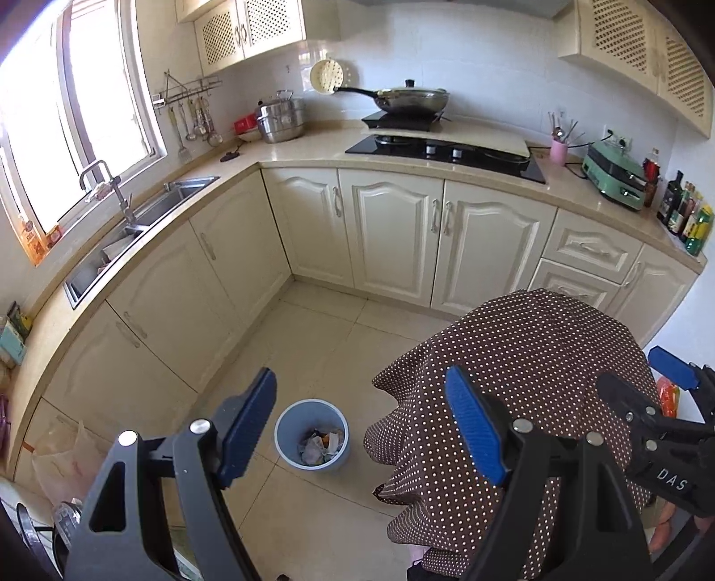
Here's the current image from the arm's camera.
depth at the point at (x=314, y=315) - 144.8 cm
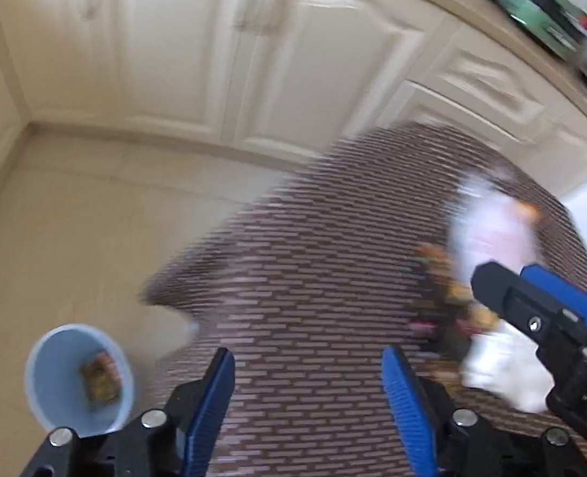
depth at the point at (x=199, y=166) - 107.3 cm
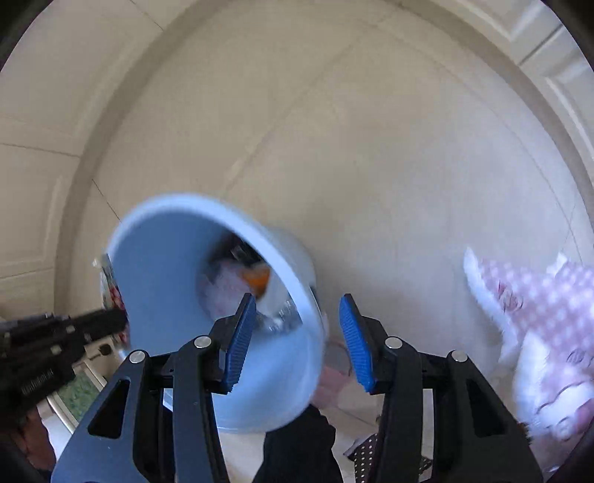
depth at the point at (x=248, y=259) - 32.9 cm
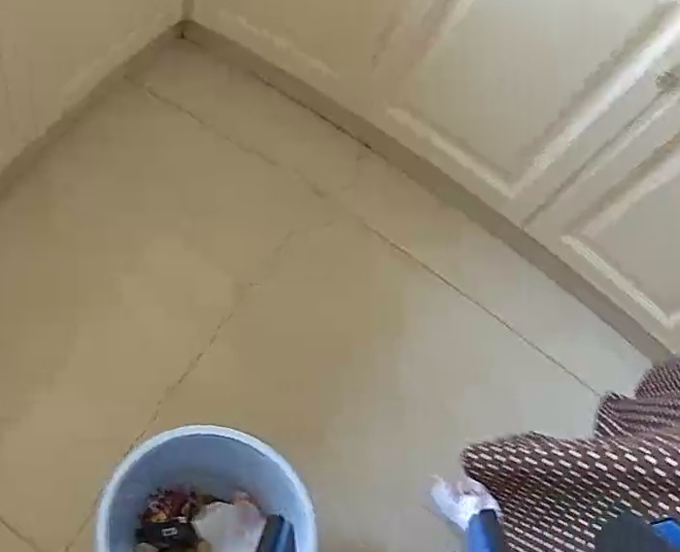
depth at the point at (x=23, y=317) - 87.8 cm
